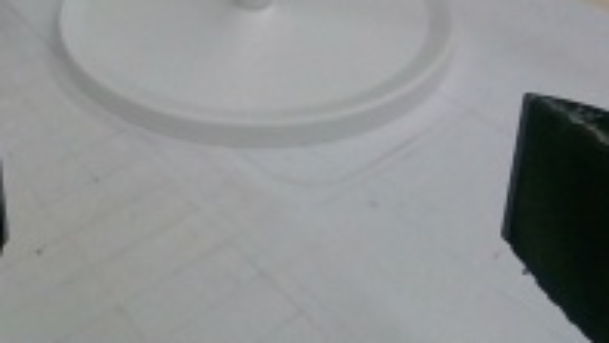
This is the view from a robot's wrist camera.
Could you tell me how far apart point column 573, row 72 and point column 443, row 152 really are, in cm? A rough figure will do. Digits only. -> 10
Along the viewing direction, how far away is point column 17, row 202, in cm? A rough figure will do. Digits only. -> 25
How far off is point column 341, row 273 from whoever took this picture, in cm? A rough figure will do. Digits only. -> 25
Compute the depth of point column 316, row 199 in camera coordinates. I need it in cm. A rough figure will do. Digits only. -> 27
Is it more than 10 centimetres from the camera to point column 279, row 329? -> yes
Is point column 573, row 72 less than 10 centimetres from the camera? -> no
